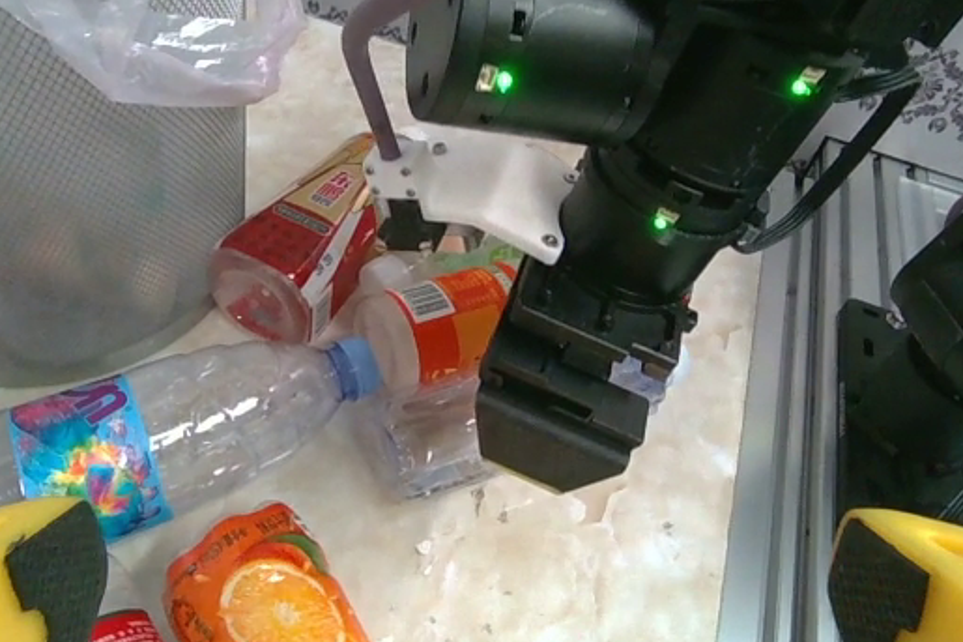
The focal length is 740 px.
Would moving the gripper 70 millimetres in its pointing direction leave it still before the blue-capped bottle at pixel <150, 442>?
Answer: yes
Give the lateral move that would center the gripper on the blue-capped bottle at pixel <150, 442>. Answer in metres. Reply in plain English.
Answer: To line the gripper up with the blue-capped bottle at pixel <150, 442>, it needs to move 0.13 metres to the left.
